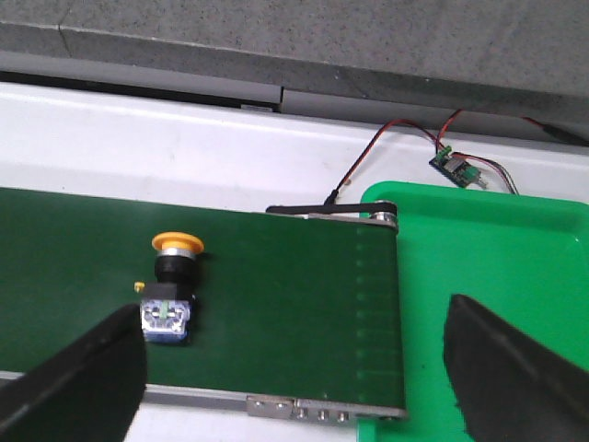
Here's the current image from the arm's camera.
Query: When the bright green tray near (x=512, y=252) is dragged toward the photo's centre, which side of it trails, right or left? Return JSON.
Result: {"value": "right"}
Query: Should someone behind the camera, looking the same way, grab the small circuit board near (x=456, y=169) with their left or right hand if they want to reach across their body? Return JSON.
Result: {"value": "left"}
